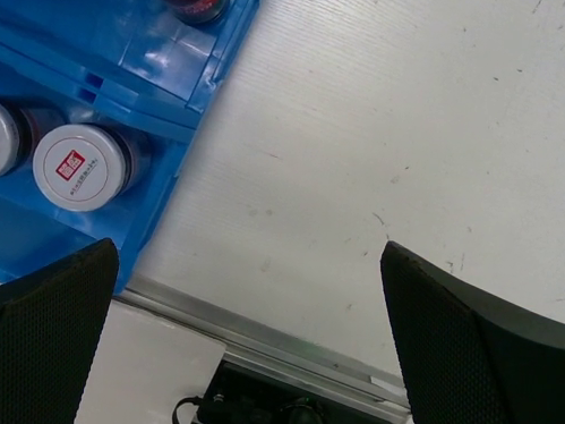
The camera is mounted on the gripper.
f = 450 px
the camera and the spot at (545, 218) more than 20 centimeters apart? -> yes
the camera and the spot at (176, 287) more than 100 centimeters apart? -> no
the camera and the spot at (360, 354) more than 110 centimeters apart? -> no
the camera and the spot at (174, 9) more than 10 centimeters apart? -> yes
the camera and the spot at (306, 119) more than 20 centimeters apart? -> yes
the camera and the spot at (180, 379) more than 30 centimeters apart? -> yes
